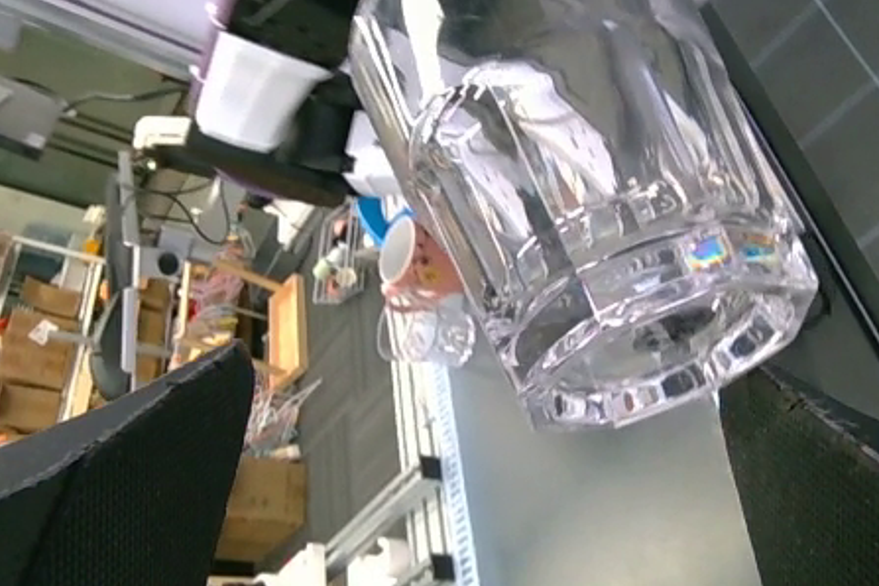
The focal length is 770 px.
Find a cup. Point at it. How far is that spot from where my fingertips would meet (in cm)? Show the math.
Where the fingertips would meet: at (484, 360), depth ≈ 14.9 cm
Cup: at (567, 138), depth ≈ 10.7 cm
Ahead = object depth − fingertip depth = 10.7 − 14.9 = -4.2 cm
Right of the fingertips ≈ 1.2 cm
Down from the fingertips ≈ -3.6 cm
Distance = √(ahead² + right² + down²) = √((-4.2)² + 1.2² + (-3.6)²) = 5.7 cm
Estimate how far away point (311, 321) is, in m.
3.543
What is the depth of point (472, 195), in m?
0.113
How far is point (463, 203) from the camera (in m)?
0.115
